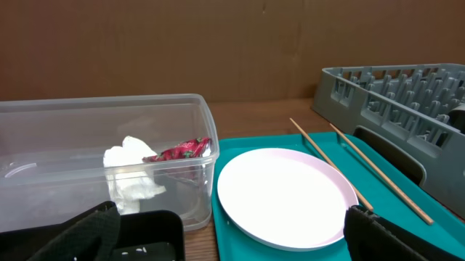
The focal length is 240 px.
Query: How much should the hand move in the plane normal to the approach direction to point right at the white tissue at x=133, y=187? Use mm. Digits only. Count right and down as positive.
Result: (-101, 84)
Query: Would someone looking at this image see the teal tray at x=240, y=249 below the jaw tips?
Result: Yes.
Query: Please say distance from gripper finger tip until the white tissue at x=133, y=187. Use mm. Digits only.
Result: 177
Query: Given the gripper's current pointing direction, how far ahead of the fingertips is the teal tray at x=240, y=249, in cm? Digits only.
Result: 10.8
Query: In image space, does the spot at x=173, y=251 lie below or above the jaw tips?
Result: Below.
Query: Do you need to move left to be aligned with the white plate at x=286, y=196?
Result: No.
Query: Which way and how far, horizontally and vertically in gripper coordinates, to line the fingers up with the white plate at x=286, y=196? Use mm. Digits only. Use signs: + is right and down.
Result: (75, 156)
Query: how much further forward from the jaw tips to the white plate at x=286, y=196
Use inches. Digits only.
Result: 7.4
